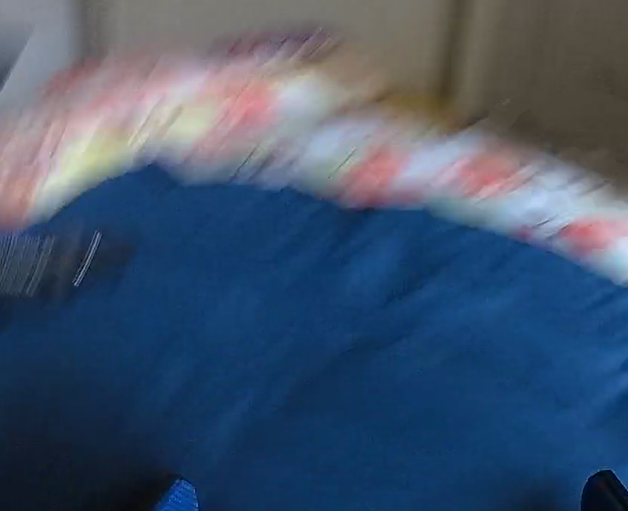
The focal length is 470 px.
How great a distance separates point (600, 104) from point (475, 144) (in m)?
0.763

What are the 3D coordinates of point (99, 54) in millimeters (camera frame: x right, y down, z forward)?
(-988, -946, 1834)

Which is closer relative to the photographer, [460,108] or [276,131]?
[276,131]

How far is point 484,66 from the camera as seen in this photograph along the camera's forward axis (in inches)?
43.50

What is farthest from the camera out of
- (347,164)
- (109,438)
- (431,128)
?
(431,128)

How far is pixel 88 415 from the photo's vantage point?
0.132 meters

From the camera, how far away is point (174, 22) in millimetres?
1556

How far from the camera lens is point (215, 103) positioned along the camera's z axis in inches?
21.73

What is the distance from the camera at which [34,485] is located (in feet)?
0.367

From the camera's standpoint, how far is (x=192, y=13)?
1.502m

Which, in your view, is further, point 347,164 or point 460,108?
point 460,108

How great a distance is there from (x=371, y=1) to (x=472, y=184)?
1.004m

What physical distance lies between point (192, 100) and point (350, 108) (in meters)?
0.203

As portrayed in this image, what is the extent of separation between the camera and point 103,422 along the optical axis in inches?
5.11

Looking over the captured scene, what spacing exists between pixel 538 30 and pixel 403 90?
16.05 inches

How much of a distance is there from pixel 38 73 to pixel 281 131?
6.566ft

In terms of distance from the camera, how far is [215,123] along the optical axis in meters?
0.528

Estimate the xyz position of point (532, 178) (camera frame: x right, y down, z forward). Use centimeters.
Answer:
(21.6, -8.6, 43.7)

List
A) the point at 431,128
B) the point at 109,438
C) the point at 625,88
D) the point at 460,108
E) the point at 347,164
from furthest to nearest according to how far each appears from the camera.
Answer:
the point at 460,108, the point at 625,88, the point at 431,128, the point at 347,164, the point at 109,438

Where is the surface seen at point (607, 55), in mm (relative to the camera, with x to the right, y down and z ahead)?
(685, -541, 926)

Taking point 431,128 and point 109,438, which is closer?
point 109,438

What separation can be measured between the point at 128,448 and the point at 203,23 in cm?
167.3

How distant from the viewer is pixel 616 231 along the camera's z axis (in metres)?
0.359
